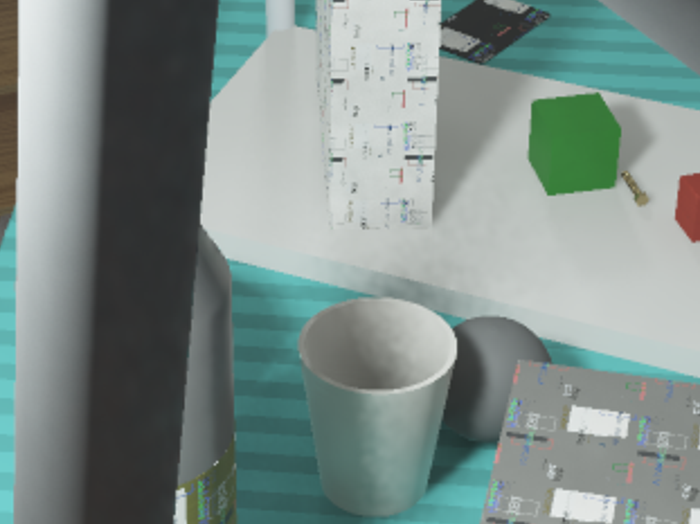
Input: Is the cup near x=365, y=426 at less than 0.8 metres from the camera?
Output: no
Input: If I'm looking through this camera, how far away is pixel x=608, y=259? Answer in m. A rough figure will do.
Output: 1.28 metres
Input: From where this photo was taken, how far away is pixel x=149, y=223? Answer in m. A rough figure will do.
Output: 0.56 metres
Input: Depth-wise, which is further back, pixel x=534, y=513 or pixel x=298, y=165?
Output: pixel x=298, y=165
